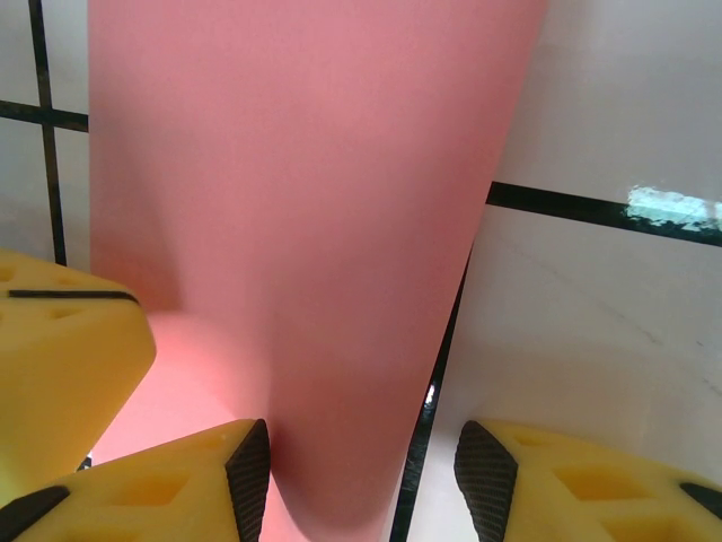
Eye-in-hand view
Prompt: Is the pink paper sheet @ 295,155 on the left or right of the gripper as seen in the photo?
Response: Left.

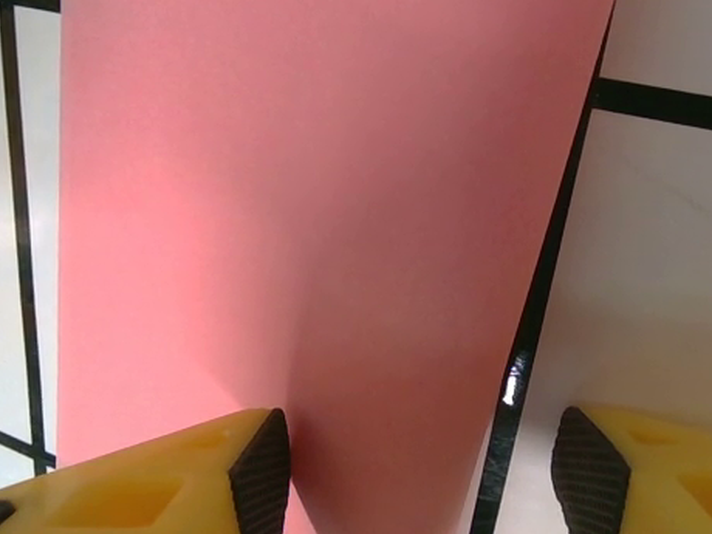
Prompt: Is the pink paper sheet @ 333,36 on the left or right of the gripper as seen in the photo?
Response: Left.

